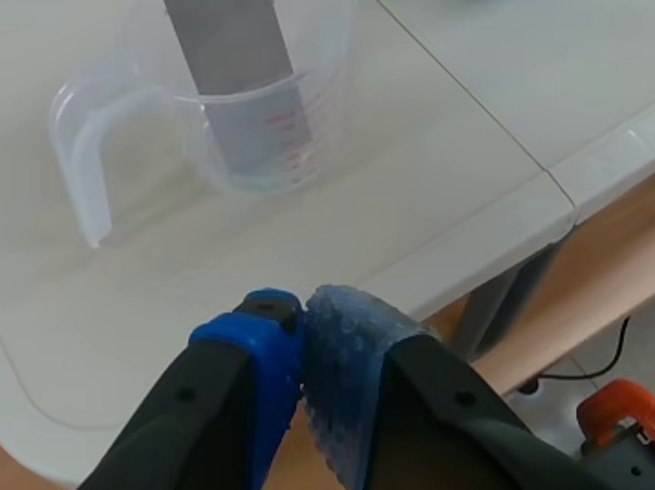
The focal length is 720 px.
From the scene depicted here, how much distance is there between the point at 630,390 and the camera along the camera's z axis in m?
0.49

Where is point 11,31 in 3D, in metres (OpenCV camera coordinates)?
(-0.174, -0.118, 0.386)

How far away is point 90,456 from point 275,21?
0.20 metres

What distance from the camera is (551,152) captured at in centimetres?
34.6

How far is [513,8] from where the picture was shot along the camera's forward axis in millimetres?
387

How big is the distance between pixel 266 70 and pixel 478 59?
0.372 ft

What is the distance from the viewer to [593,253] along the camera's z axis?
55.8 cm

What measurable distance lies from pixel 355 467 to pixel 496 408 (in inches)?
1.21

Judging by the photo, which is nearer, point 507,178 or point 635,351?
point 507,178

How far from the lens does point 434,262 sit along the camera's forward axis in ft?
1.06

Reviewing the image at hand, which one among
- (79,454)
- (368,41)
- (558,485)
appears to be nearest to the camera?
(558,485)

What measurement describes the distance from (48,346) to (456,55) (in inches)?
9.49

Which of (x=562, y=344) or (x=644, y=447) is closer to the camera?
(x=644, y=447)

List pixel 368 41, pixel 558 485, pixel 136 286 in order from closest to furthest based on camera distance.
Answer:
pixel 558 485 → pixel 136 286 → pixel 368 41

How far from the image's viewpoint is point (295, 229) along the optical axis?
0.33m

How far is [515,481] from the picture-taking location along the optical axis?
0.07 meters

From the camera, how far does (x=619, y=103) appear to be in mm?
358

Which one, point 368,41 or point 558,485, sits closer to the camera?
point 558,485

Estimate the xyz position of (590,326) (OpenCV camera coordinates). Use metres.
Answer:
(0.185, 0.059, 0.534)

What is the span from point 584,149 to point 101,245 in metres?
0.23

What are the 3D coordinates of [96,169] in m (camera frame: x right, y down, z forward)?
(-0.095, -0.031, 0.290)

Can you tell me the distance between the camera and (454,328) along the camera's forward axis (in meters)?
0.49

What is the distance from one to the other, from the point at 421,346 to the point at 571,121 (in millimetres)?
276
